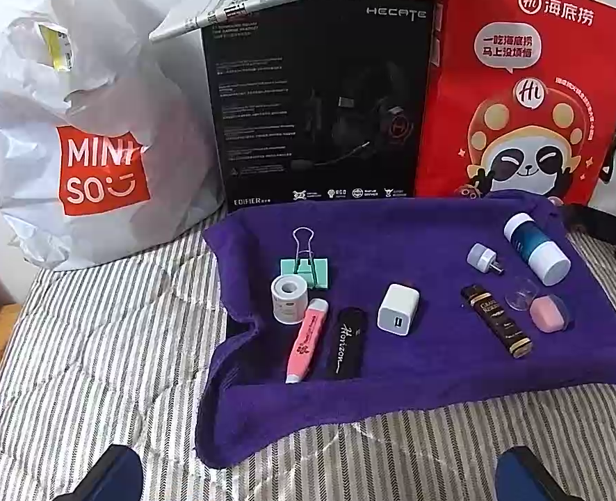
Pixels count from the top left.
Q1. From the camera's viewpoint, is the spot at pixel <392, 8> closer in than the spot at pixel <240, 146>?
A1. Yes.

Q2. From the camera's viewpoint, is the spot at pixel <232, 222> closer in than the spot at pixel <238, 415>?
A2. No.

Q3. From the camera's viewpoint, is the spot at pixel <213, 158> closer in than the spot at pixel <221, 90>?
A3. No.

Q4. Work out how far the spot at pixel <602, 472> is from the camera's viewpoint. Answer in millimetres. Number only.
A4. 229

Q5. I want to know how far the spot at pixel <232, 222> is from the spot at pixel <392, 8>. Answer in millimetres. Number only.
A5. 249

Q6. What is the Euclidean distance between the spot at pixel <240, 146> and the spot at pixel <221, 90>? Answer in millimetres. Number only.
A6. 64

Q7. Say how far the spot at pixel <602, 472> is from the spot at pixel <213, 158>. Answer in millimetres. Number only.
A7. 462

